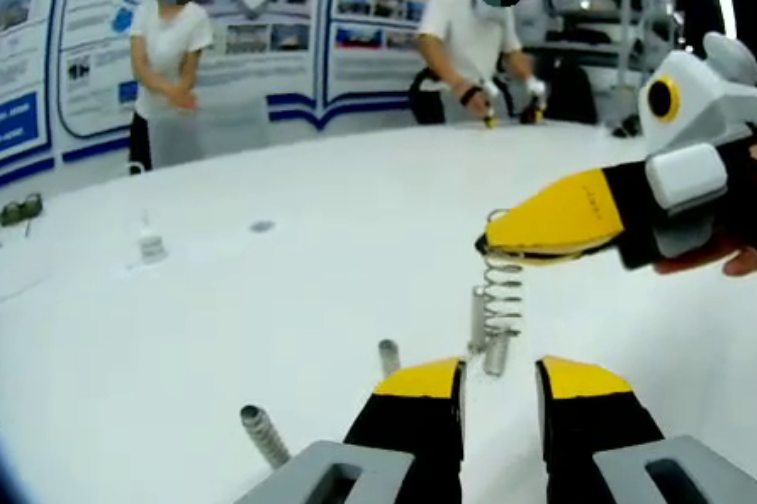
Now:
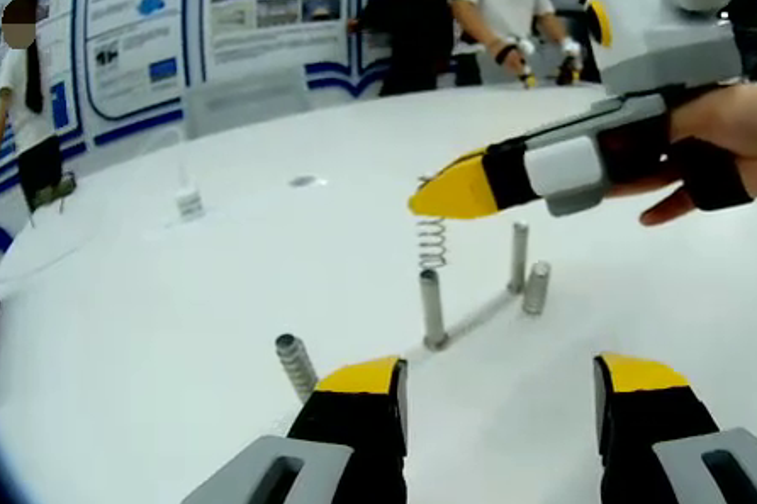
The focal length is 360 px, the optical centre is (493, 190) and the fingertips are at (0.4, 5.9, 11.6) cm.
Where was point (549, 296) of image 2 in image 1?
[510, 358]
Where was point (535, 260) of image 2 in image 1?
[493, 320]
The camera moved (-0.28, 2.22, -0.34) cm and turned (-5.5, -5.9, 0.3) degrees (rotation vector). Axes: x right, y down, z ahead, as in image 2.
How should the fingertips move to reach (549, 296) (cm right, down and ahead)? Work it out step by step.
Same point in image 1: (510, 358)
Lens distortion: too large to triangulate
Depth ≈ 27.1 cm
Right of the camera ≈ 4.4 cm
Down from the camera ≈ 8.3 cm
Offset = (right, down, depth) - fingertips = (4.4, 8.3, 27.1) - (0.4, 5.9, 11.6) = (4.0, 2.4, 15.5) cm
Would the fingertips close on that exact spot? no
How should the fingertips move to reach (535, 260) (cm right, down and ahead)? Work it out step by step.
Same point in image 1: (493, 320)
Lens distortion: too large to triangulate
Depth ≈ 31.8 cm
Right of the camera = (x - centre x) · depth / focal length = (535 - 493) · 31.8 / 360 = 3.7 cm
Down from the camera = (y - centre y) · depth / focal length = (260 - 190) · 31.8 / 360 = 6.2 cm
Offset = (right, down, depth) - fingertips = (3.7, 6.2, 31.8) - (0.4, 5.9, 11.6) = (3.3, 0.3, 20.2) cm
Would the fingertips close on that exact spot? no
